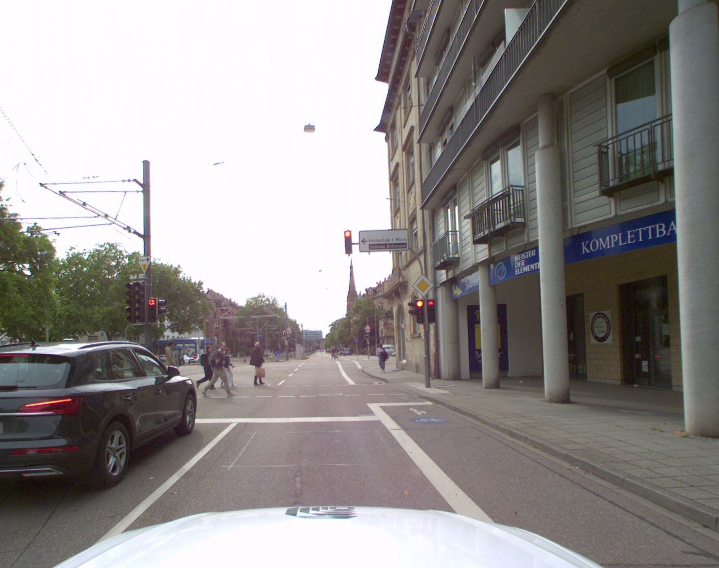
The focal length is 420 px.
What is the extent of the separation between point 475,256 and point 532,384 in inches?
177

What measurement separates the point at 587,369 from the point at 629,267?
11.9 feet

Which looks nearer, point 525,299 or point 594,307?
point 594,307

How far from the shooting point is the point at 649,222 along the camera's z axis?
9.33 metres

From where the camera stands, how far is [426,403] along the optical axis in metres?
10.7

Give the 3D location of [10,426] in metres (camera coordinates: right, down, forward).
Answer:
(-3.27, 1.30, 3.48)

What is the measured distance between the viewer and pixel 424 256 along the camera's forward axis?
19068mm

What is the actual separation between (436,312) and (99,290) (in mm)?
76814

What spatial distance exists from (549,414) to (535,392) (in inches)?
144

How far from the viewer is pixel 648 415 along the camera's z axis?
778 centimetres

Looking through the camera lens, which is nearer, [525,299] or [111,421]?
[111,421]

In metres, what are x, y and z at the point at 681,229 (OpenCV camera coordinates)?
(4.45, -0.68, 6.62)

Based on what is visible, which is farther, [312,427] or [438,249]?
[438,249]

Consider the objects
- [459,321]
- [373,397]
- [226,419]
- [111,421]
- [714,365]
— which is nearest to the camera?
[111,421]

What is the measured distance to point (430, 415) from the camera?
344 inches

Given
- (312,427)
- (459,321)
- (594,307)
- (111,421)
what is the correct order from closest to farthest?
(111,421)
(312,427)
(594,307)
(459,321)

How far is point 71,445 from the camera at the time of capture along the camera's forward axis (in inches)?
141

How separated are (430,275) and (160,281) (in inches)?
2500

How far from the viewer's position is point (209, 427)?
24.5 feet

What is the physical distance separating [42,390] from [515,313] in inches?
665

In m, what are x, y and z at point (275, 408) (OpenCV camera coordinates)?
(-2.10, 3.04, 10.01)

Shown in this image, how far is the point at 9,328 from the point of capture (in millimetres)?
72748

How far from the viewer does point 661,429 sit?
6495mm
